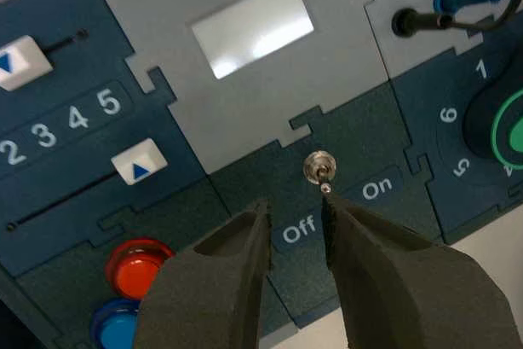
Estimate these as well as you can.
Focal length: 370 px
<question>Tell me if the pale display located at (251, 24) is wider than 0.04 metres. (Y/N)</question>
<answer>N</answer>
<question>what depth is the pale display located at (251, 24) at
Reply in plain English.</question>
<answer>That's 0.159 metres.</answer>
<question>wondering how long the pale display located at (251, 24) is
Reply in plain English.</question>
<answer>0.049 metres or so.</answer>
